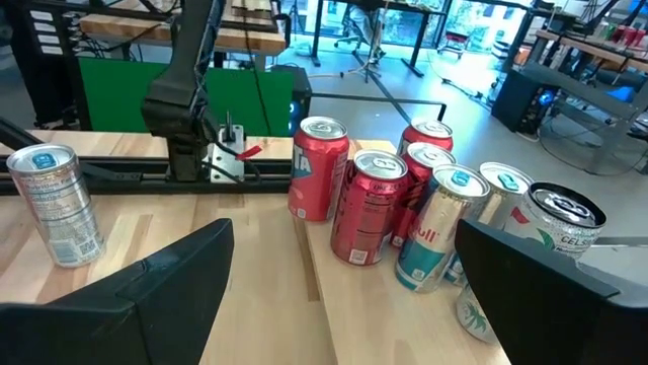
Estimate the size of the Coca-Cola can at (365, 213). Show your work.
Actual size ≈ 12.8 cm
Opposite edges: (354, 264), (381, 151)
Apparent size = √((381 - 354)² + (264 - 151)²) = 116 px
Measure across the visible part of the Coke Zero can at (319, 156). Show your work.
Actual size ≈ 12.7 cm
Opposite edges: (313, 220), (323, 117)
Apparent size = √((323 - 313)² + (220 - 117)²) = 103 px
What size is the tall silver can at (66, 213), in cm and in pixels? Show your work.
Actual size ≈ 13.8 cm
Opposite edges: (33, 145), (90, 260)
Apparent size = √((90 - 33)² + (260 - 145)²) = 128 px
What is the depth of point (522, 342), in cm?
7.8
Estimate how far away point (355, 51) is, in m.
4.615
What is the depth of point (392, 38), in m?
4.726
